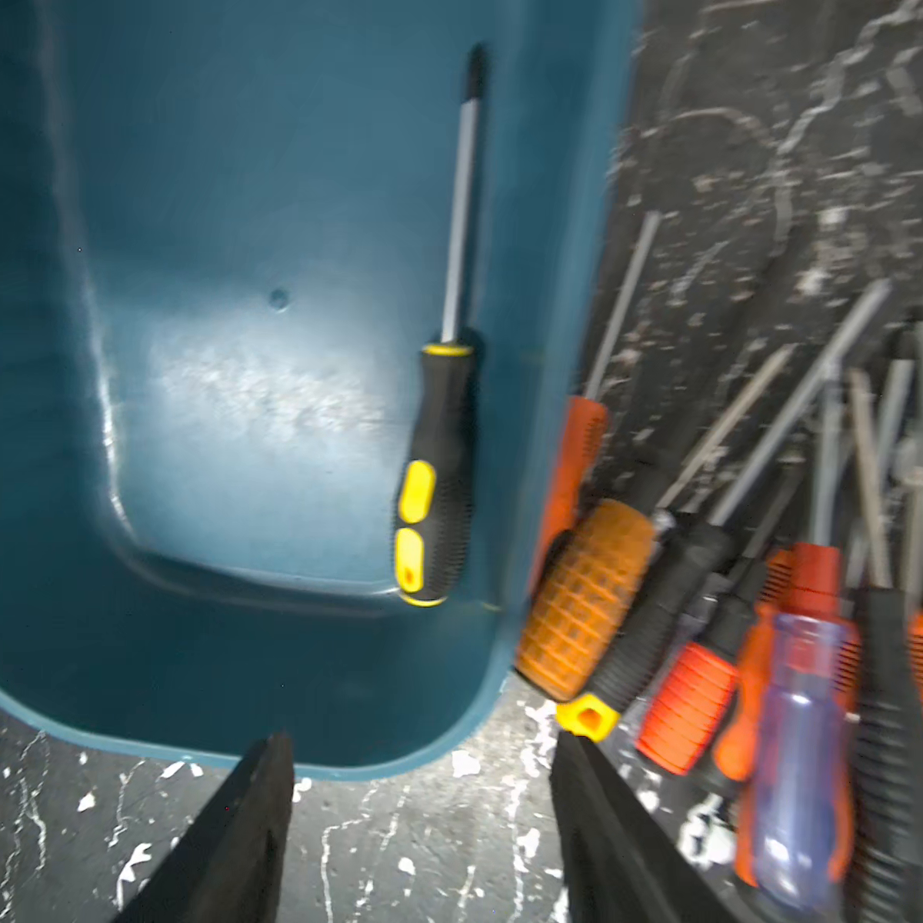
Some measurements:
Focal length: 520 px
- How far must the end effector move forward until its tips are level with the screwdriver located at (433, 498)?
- 0.091 m.
